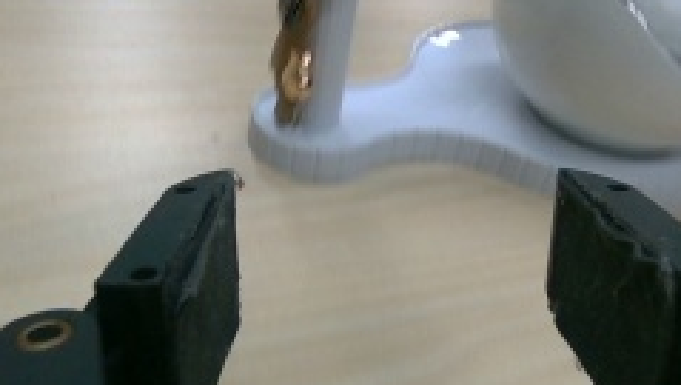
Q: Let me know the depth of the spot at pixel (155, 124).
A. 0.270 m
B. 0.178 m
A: A
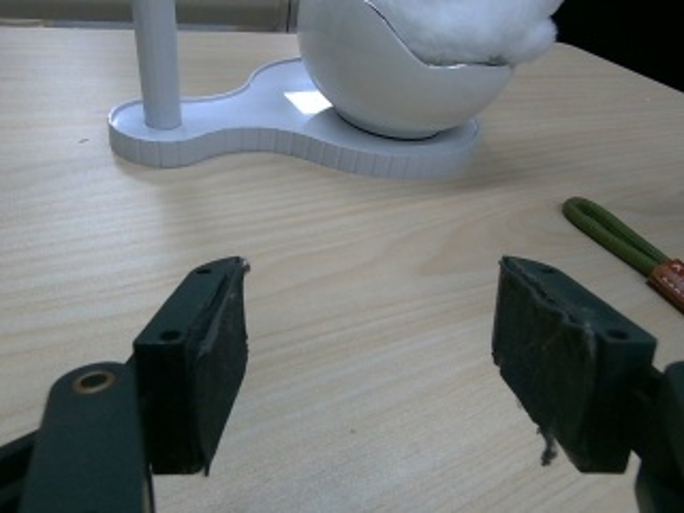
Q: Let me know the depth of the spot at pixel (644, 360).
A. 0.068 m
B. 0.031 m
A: A
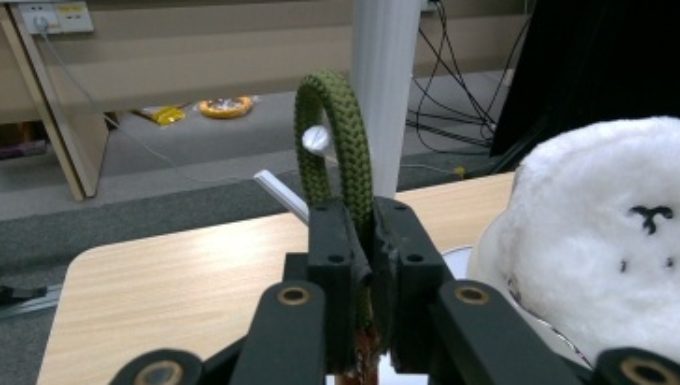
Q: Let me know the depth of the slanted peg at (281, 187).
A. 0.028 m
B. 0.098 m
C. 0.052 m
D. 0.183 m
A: D
